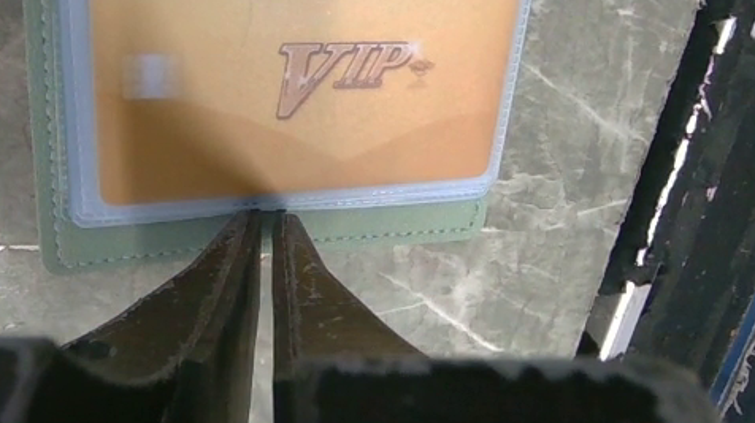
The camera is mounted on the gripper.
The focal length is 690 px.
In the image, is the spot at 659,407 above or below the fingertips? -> Below.
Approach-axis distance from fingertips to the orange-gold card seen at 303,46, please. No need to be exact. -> 18 millimetres.
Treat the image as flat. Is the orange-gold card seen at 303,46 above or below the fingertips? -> Above.
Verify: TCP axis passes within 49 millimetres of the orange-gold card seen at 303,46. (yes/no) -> Yes.
